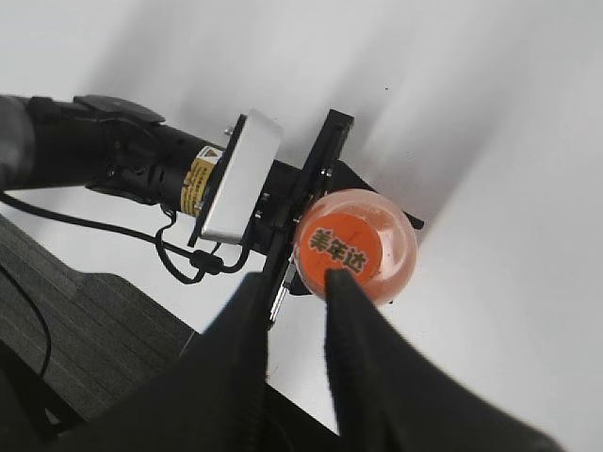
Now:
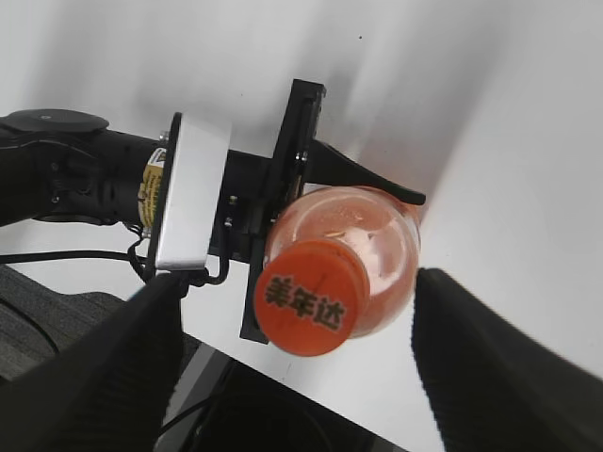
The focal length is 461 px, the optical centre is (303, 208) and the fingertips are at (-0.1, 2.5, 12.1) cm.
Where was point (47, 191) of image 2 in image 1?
[107, 164]
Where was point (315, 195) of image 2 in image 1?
[343, 193]
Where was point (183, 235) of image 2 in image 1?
[229, 211]
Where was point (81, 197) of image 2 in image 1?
[132, 175]
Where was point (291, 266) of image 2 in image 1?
[332, 222]
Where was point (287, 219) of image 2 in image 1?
[315, 211]
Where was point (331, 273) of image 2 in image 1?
[361, 232]
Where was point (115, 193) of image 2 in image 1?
[164, 176]
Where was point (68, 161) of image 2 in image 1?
[129, 143]
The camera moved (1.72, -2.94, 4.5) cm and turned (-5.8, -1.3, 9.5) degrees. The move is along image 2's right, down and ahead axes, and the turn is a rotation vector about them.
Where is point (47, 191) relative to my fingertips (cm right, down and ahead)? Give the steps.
Match in image 1: (107, 164)
Lens distortion: small
With the camera's turn undone = (107, 164) rotated by (5.8, 1.3, -9.5) degrees = (109, 150)
Shift in x = 109 - 47 = 62 px
Pixels from centre = 109 - 303 = -194 px
Depth = (focal length * move right - pixels from centre * move ahead) / shift = (461 * 1.72 - (-194) * 4.5) / 62 = (792.92 - (-873)) / 62 = 1665.92 / 62 = 26.9 cm
Right of the camera = (x - centre x) * depth / focal length = (47 - 303) * 26.9 / 461 = -14.9 cm
Down from the camera = (y - centre y) * depth / focal length = (191 - 208) * 26.9 / 461 = -1.0 cm
Offset = (right, down, depth) - fingertips = (-14.9, -1.0, 26.9) - (-0.1, 2.5, 12.1) = (-14.8, -3.5, 14.8) cm
Between the fingers? no
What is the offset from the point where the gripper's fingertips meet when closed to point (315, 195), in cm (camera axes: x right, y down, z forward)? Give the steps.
Match in image 1: (343, 193)
Lens distortion: small
With the camera's turn undone = (343, 193) rotated by (5.8, 1.3, -9.5) degrees = (347, 139)
Shift in y = 139 - 195 = -56 px
Pixels from centre = 139 - 208 = -69 px
Depth = (focal length * move down - pixels from centre * move ahead) / shift = (461 * (-2.94) - (-69) * 4.5) / (-56) = (-1355.34 - (-310.5)) / (-56) = -1044.84 / (-56) = 18.7 cm
Right of the camera = (x - centre x) * depth / focal length = (315 - 303) * 18.7 / 461 = 0.5 cm
Down from the camera = (y - centre y) * depth / focal length = (195 - 208) * 18.7 / 461 = -0.5 cm
Offset = (right, down, depth) - fingertips = (0.5, -0.5, 18.7) - (-0.1, 2.5, 12.1) = (0.6, -3.0, 6.6) cm
Between the fingers? no
